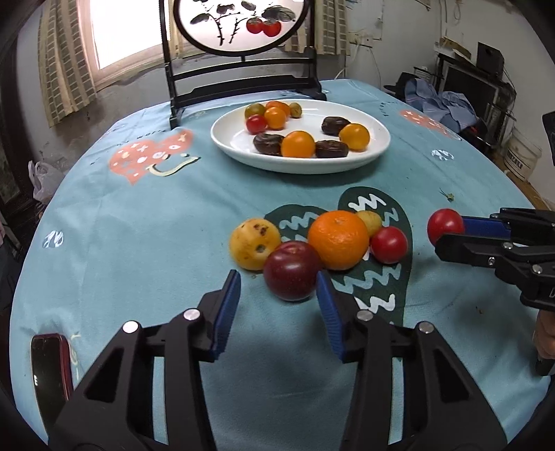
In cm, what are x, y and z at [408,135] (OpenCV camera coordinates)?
(24.0, -15.6, 31.5)

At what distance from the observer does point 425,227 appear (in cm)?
18.2

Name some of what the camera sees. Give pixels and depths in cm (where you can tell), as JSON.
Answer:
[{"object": "spotted yellow fruit", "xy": [254, 243], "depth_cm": 14.4}, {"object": "black-framed round painted screen", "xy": [242, 27]}, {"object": "dark red plum", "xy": [292, 271], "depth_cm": 12.5}, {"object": "white plate", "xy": [367, 158], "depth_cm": 20.2}, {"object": "small yellow fruit", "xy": [369, 222], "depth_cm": 16.4}, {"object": "red tomato", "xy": [389, 244], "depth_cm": 14.6}]

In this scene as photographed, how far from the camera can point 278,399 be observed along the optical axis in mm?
93

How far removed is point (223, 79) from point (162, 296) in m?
1.087

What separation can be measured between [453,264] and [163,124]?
549 millimetres

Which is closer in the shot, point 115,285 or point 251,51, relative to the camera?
point 115,285

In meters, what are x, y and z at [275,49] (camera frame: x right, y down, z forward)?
(-0.010, -0.875, 0.833)

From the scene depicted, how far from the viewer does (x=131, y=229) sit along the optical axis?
0.183 metres

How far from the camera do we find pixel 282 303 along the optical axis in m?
0.140

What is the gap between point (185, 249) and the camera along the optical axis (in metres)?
0.169

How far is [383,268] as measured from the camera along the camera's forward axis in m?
0.156

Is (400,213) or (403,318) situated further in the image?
(400,213)

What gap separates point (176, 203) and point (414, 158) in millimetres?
335

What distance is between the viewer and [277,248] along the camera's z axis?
0.443 ft

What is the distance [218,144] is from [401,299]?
240 mm

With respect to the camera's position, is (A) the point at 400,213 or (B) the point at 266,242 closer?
(B) the point at 266,242

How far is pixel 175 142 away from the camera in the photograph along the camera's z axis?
1.023 ft
